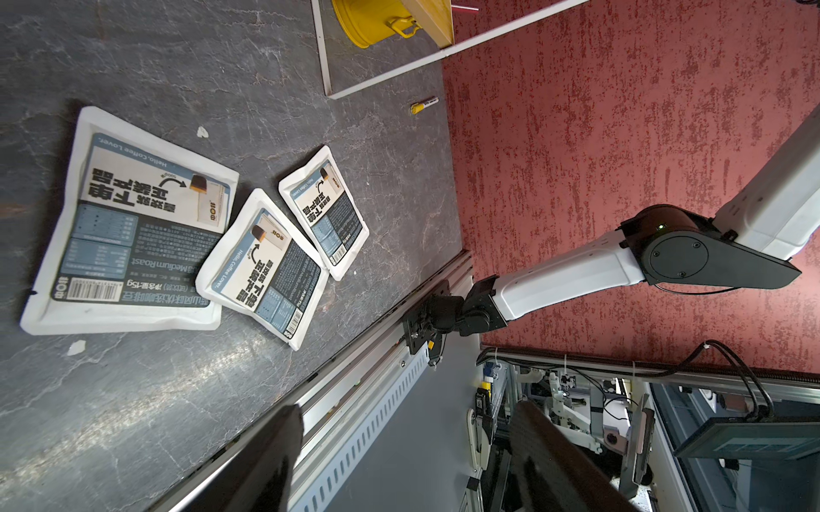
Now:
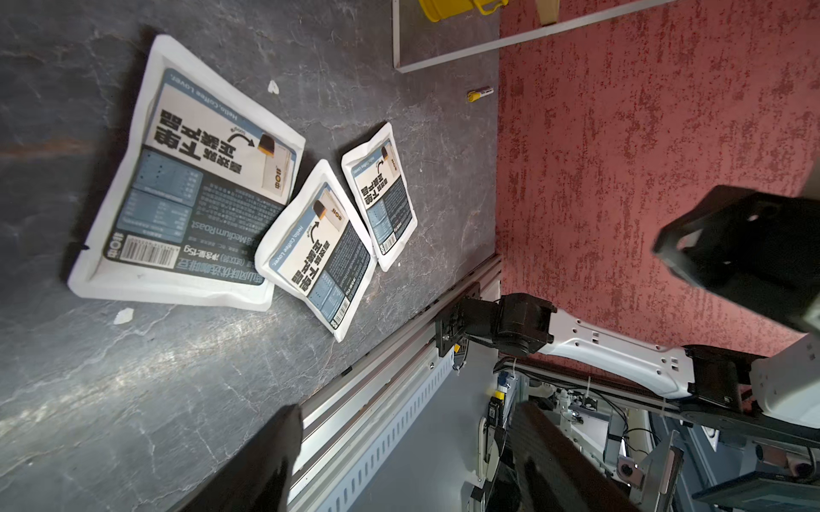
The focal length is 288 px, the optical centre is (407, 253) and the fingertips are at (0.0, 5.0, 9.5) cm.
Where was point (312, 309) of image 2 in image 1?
[262, 323]
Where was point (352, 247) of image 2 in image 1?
[299, 262]
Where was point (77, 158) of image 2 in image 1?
[20, 219]
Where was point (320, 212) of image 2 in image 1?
[259, 235]
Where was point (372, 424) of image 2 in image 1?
[344, 424]
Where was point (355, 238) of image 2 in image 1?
[300, 254]
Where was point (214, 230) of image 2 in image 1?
[154, 264]
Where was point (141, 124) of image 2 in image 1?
[75, 183]
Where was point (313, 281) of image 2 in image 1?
[259, 298]
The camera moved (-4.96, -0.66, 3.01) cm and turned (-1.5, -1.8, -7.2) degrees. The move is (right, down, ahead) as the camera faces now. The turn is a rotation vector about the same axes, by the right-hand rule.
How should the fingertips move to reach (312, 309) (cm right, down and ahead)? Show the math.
In image 1: (262, 323)
Lens distortion: small
Corrected for the turn = (262, 323) rotated by (1.5, 1.8, 7.2) degrees = (267, 296)
Shift in x = 267 - 312 = -45 px
Pixels from centre = 267 - 407 = -140 px
Depth = (focal length · move right - pixels from centre · move ahead) / shift = (288 · (-4.96) - (-140) · 3.01) / (-45) = (-1428.48 - (-421.4)) / (-45) = -1007.08 / (-45) = 22.4 cm
Right of the camera ≈ -7.3 cm
Down from the camera ≈ 4.1 cm
From the fingertips = (right, down, depth) - fingertips = (-7.3, 4.1, 22.4) - (0.0, 5.0, 9.5) = (-7.3, -0.9, 12.9) cm
If I closed now, would that point be between the fingertips? no
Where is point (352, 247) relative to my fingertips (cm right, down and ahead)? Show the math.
In image 1: (299, 262)
Lens distortion: small
Corrected for the turn = (299, 262) rotated by (1.5, 1.8, 7.2) degrees = (309, 242)
Shift in x = 309 - 352 = -43 px
Pixels from centre = 309 - 407 = -98 px
Depth = (focal length · move right - pixels from centre · move ahead) / shift = (288 · (-4.96) - (-98) · 3.01) / (-43) = (-1428.48 - (-294.98)) / (-43) = -1133.5 / (-43) = 26.4 cm
Right of the camera = (x - centre x) · depth / focal length = (352 - 407) · 26.4 / 288 = -5.0 cm
Down from the camera = (y - centre y) · depth / focal length = (247 - 253) · 26.4 / 288 = -0.5 cm
From the fingertips = (right, down, depth) - fingertips = (-5.0, -0.5, 26.4) - (0.0, 5.0, 9.5) = (-5.0, -5.5, 16.9) cm
If I closed now, would that point be between the fingertips? no
